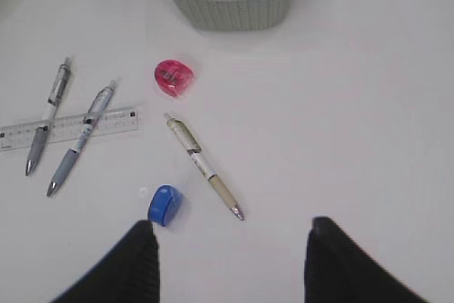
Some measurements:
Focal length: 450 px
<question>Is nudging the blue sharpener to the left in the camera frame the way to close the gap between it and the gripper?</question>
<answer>No.</answer>
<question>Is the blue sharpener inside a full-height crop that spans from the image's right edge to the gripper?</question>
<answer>No.</answer>
